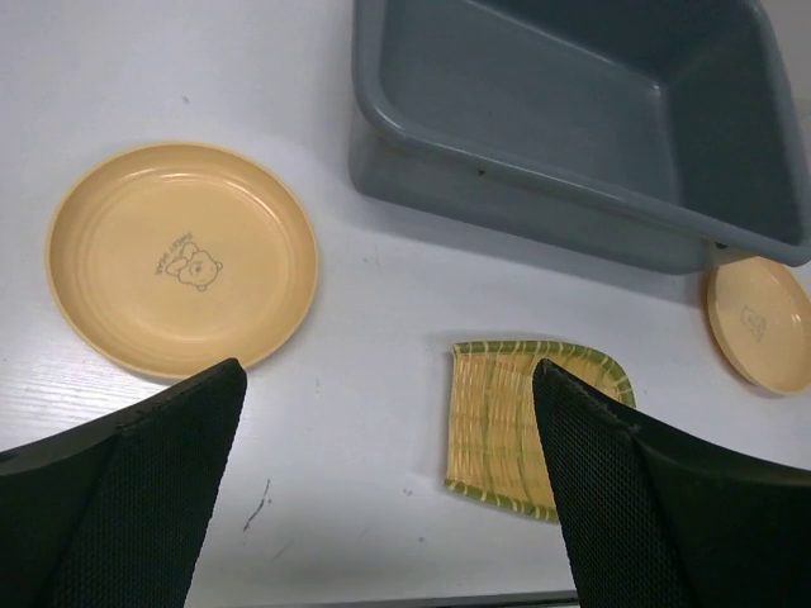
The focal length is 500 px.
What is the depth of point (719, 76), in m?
0.64
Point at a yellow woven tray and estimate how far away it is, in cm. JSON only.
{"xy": [497, 468], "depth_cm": 44.3}
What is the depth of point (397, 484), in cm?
42.4
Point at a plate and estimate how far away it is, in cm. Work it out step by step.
Pixel: (181, 256)
Edges: (50, 281), (313, 236)
Span in the image = sqrt((313 - 50)^2 + (281 - 236)^2) = 267 px
Real span ≈ 19.6 cm
Distance from the camera = focal length * real span / span in the image = 500 * 19.6 / 267 = 36.7 cm
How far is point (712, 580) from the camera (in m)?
0.06
